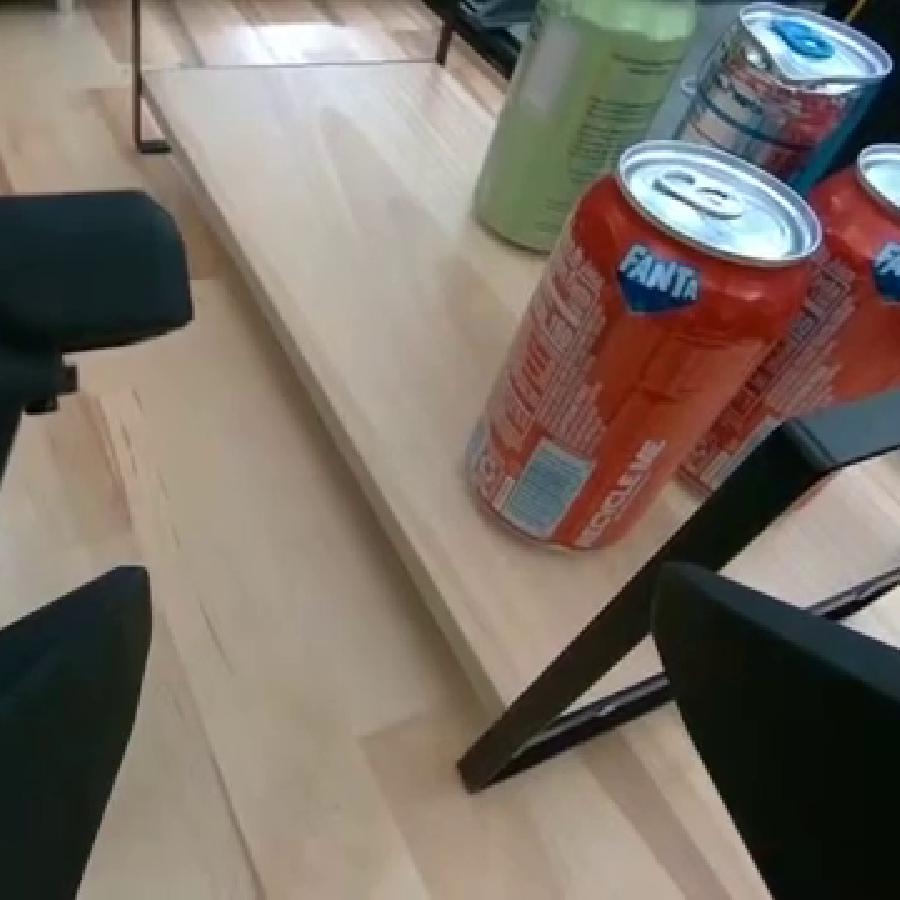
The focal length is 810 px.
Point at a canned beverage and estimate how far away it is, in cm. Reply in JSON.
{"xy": [796, 71], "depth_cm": 26.2}
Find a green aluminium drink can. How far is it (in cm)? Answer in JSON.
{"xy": [606, 46], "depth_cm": 32.4}
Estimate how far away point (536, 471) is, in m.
0.259
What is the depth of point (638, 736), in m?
0.292
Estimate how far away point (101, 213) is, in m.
0.143
